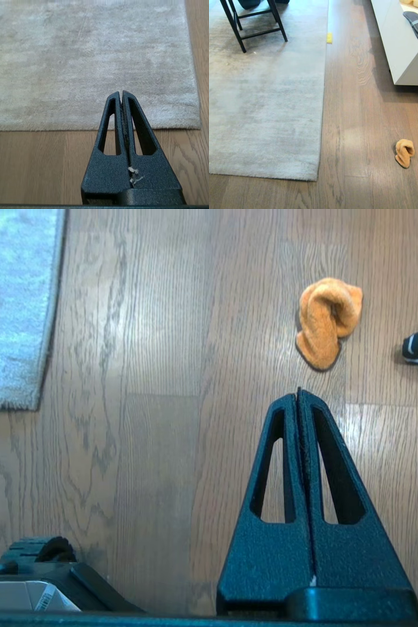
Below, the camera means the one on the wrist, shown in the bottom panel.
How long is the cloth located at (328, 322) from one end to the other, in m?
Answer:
About 0.147 meters
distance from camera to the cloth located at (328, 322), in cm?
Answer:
About 62.0 centimeters
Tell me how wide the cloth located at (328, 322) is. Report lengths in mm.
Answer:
About 99 millimeters
